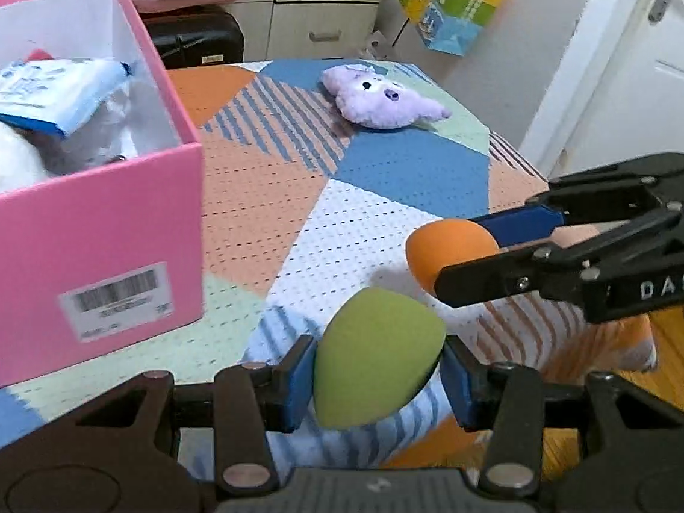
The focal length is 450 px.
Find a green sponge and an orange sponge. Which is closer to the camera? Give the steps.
Green sponge: pixel (381, 345), depth ≈ 13.7 cm
Orange sponge: pixel (448, 242), depth ≈ 19.7 cm
Comparison: 13.7 < 19.7
Closer to the camera: green sponge
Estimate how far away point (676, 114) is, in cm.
103.4
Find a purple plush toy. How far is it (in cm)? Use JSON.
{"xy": [371, 100], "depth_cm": 36.2}
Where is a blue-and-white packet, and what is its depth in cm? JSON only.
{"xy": [46, 95], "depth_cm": 21.2}
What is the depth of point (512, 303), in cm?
28.3
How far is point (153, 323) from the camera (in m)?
0.19
